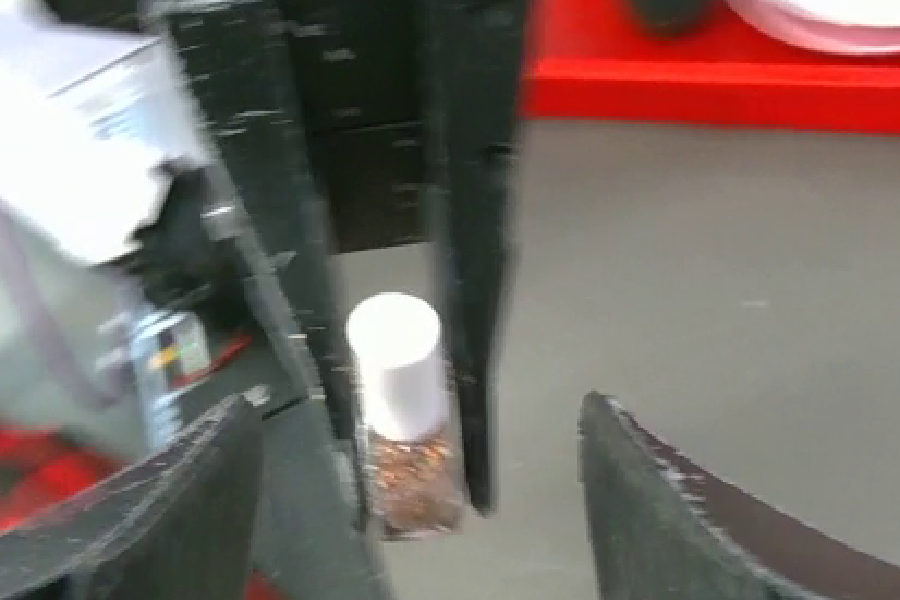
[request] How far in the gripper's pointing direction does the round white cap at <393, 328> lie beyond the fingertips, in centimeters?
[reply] 1.6 centimeters.
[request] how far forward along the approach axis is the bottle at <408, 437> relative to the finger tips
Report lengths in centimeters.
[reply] 1.0 centimeters.
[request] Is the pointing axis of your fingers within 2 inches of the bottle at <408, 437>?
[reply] Yes.
